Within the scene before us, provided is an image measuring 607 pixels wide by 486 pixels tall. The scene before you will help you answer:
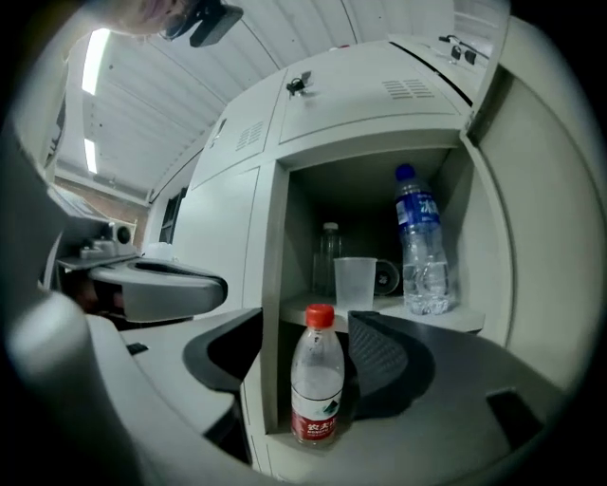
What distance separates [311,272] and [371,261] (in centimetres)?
18.2

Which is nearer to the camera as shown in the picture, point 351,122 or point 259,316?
point 259,316

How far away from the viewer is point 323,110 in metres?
0.168

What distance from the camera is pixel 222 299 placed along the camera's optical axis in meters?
0.102

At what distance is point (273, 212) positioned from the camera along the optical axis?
0.176m

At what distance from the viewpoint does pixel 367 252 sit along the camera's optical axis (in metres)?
0.367

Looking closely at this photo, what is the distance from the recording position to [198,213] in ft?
0.823

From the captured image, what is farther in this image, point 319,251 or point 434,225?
point 319,251

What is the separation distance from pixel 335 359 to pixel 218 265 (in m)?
0.195

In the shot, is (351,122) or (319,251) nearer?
(351,122)

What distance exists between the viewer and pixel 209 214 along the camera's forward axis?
0.230m

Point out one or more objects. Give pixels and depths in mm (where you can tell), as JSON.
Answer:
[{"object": "locker door", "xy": [545, 236]}, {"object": "clear plastic cup", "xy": [353, 283]}, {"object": "small clear bottle", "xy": [317, 383]}, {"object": "open locker", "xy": [271, 236], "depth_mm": 171}, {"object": "blue-capped water bottle", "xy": [422, 246]}]

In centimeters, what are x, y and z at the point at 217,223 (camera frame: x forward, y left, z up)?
(21.2, 14.1, 3.1)

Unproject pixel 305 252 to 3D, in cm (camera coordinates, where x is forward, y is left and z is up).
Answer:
(31.5, -0.4, -2.4)

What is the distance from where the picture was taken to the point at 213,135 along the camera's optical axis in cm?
34.6

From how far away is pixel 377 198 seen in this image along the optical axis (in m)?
0.303

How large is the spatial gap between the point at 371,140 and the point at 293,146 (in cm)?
10.1

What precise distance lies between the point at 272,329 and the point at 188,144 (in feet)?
8.947
